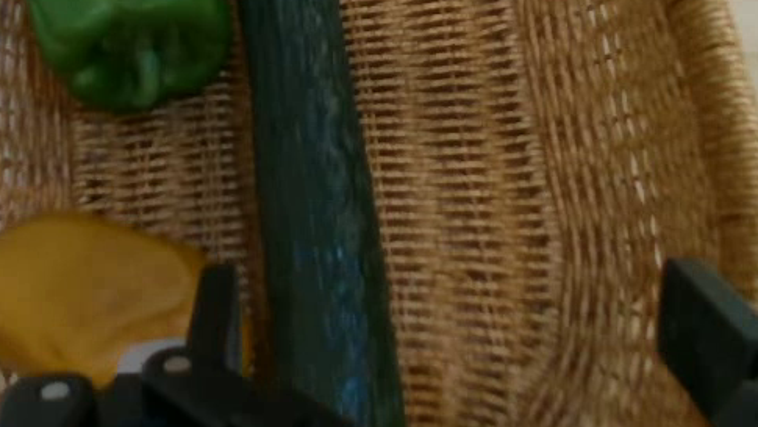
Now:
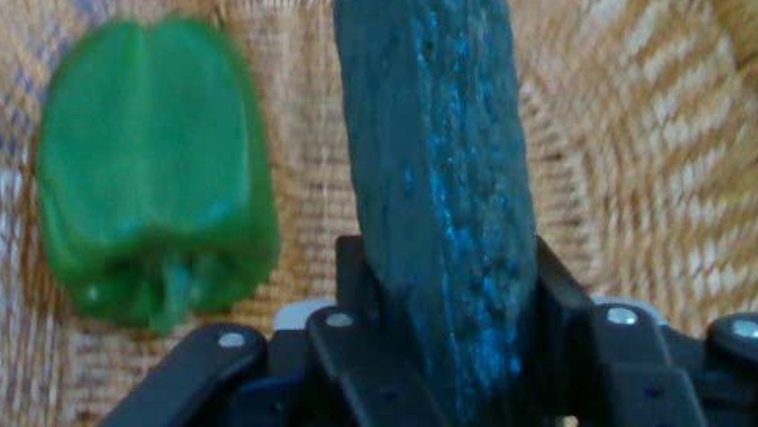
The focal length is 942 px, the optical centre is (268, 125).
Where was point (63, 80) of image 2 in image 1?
out of view
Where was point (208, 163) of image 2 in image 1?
out of view
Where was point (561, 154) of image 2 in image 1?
out of view
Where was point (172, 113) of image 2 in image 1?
out of view
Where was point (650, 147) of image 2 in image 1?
out of view
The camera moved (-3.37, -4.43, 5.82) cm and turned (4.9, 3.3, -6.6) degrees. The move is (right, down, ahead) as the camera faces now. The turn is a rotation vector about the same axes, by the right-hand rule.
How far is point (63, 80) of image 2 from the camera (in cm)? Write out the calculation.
Match in image 1: out of view, so can't triangulate
Estimated depth ≈ 27.0 cm
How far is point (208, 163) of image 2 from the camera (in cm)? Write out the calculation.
Match in image 1: out of view, so can't triangulate
Estimated depth ≈ 25.5 cm
